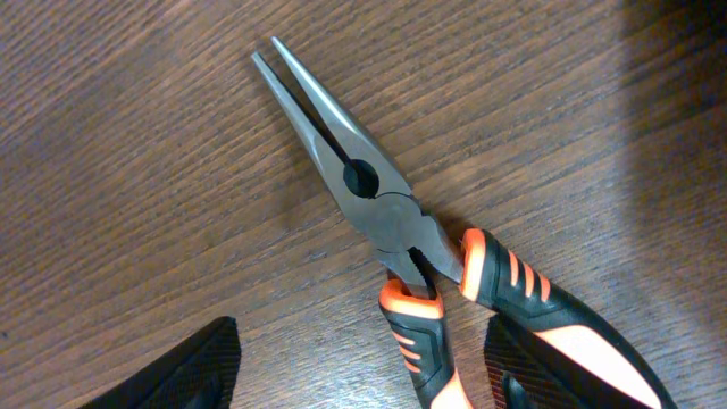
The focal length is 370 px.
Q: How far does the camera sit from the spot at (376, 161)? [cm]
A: Close to 9.8 centimeters.
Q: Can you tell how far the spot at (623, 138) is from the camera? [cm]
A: Close to 9.8 centimeters.
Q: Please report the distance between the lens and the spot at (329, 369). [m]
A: Roughly 0.126 meters.
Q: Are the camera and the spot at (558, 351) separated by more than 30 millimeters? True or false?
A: True.
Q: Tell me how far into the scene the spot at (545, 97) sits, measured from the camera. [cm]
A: Maybe 10.0 centimeters.
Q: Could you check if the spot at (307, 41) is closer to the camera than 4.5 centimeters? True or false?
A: False.
